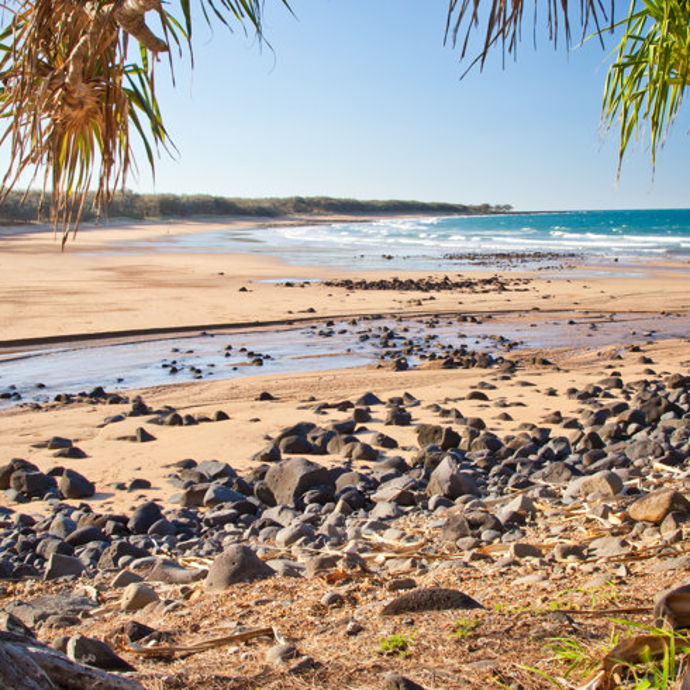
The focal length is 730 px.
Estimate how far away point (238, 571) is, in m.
3.469
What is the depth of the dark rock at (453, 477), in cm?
473.8
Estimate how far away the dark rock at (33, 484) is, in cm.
484.8
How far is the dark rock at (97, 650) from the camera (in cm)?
238.7
